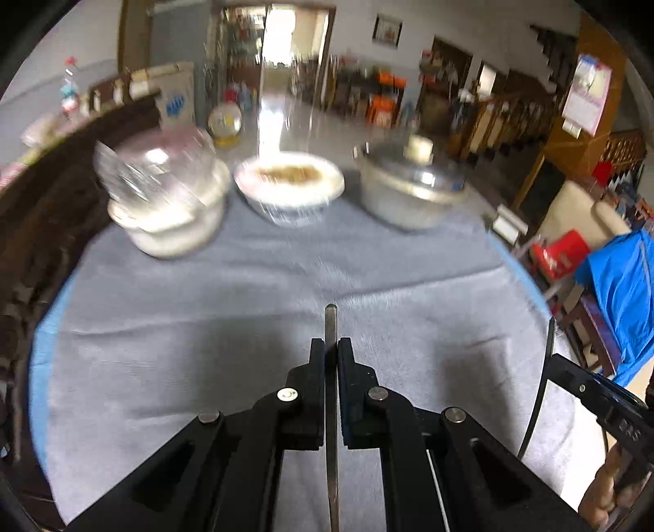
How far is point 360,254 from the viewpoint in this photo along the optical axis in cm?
37.9

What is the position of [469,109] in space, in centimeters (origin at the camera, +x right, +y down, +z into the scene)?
(165.7, -197.7, 204.4)

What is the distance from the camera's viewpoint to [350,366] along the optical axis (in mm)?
93

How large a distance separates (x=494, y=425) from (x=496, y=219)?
1.90 m

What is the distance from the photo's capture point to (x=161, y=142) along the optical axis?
24.6 cm

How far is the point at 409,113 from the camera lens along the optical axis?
365.0cm

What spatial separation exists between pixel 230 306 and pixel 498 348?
0.38m

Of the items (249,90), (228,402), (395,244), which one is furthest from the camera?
(249,90)

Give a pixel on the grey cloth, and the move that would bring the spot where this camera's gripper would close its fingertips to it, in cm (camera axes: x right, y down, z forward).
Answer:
[204, 319], offset (-14.3, 1.1, 13.9)

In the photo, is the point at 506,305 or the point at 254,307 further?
the point at 506,305

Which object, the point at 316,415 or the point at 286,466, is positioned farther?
the point at 286,466

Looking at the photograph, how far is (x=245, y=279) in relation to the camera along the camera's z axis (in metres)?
0.32

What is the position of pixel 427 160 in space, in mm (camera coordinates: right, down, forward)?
(181, -216, 388)

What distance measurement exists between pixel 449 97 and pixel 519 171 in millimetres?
2602

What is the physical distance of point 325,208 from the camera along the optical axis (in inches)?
17.40

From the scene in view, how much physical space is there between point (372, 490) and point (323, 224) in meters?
0.38

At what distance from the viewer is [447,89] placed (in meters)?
3.35

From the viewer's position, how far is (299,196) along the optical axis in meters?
0.42
